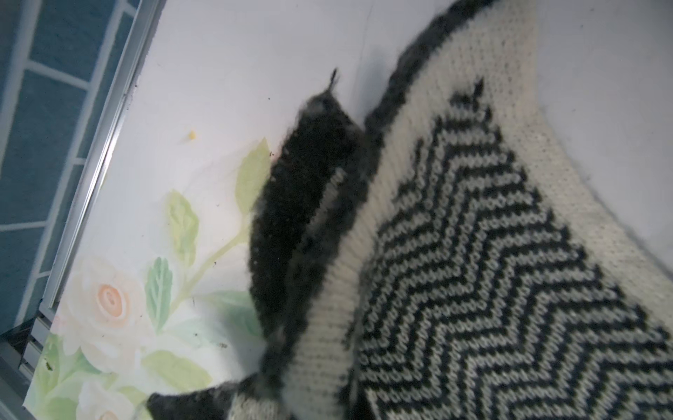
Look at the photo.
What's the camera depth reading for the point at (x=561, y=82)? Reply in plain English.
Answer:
It's 9.2 centimeters away.
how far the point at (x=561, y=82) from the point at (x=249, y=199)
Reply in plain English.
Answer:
That's roughly 14.6 centimeters.
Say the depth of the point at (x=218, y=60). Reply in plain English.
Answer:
Approximately 12.4 centimeters.
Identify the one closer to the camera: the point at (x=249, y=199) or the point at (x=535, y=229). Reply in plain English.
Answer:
The point at (x=535, y=229) is closer to the camera.
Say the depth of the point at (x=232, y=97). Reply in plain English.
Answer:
Looks like 12.5 centimeters.
